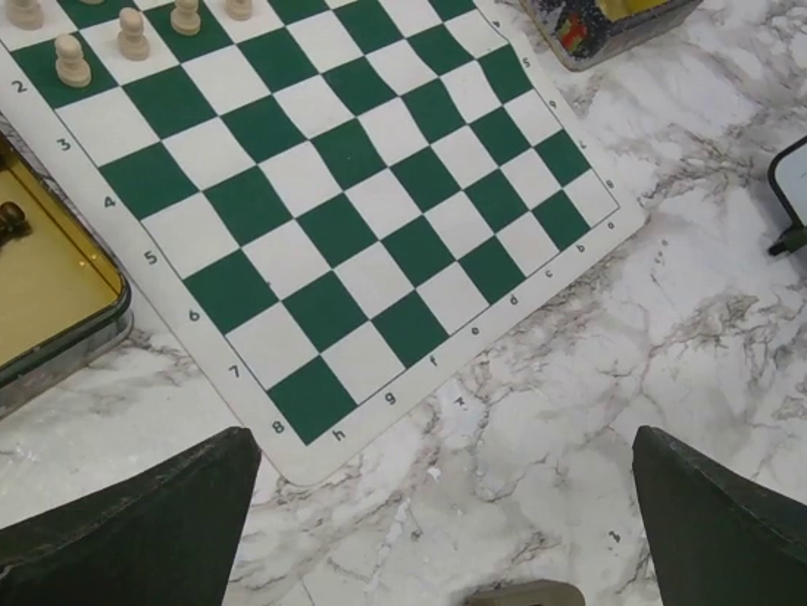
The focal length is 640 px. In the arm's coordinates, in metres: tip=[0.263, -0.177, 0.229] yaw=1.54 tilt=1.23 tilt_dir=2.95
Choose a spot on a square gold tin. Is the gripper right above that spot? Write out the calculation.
Square gold tin: pixel (6, 322)
Spot straight below the gripper: (288, 514)
Gap right in the image ≈ -0.140 m
Gap up in the image ≈ 0.084 m
Image right, in the arm's axes = (cos(yaw), sin(yaw)) = (cos(1.54), sin(1.54)) = (0.031, 1.000)
Image up, in the arm's axes = (-sin(yaw), cos(yaw)) = (-1.000, 0.031)
Move = gap right · image right + gap up · image up = -0.140 · (0.031, 1.000) + 0.084 · (-1.000, 0.031) = (-0.088, -0.137) m
Goal = tip + move = (0.263, -0.177) + (-0.088, -0.137) = (0.175, -0.314) m
Length of the move = √((-0.088)² + (-0.137)²) = 0.163 m
Lined up (within 0.02 m)? 0.163 ≥ 0.02, so no
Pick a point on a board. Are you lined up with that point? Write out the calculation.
Board: pixel (340, 187)
Spot straight below the gripper: (288, 514)
Gap right in the image ≈ 0.013 m
Gap up in the image ≈ 0.195 m
Image right, in the arm's axes = (cos(yaw), sin(yaw)) = (cos(1.54), sin(1.54)) = (0.031, 1.000)
Image up, in the arm's axes = (-sin(yaw), cos(yaw)) = (-1.000, 0.031)
Move = gap right · image right + gap up · image up = 0.013 · (0.031, 1.000) + 0.195 · (-1.000, 0.031) = (-0.195, 0.019) m
Goal = tip + move = (0.263, -0.177) + (-0.195, 0.019) = (0.068, -0.158) m
Length of the move = √((-0.195)² + 0.019²) = 0.196 m
Lined up (within 0.02 m)? 0.196 ≥ 0.02, so no
